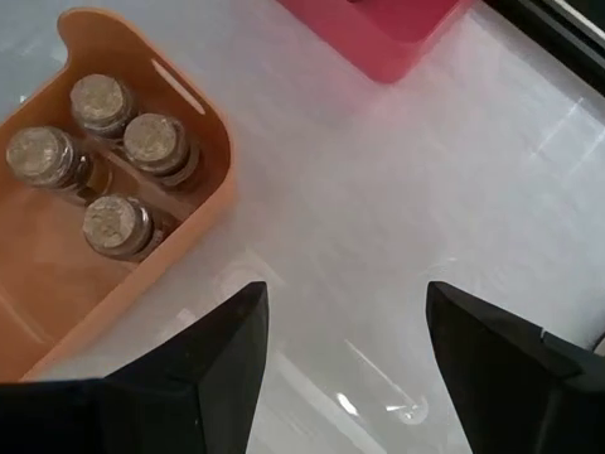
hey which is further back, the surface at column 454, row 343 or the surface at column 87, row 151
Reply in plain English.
Looks like the surface at column 87, row 151.
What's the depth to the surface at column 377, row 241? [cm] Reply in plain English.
I'd say 29.8 centimetres.
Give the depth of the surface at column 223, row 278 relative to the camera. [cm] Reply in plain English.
I'd estimate 29.6 centimetres.
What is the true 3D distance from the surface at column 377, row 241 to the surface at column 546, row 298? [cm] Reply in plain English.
That's roughly 12.8 centimetres.
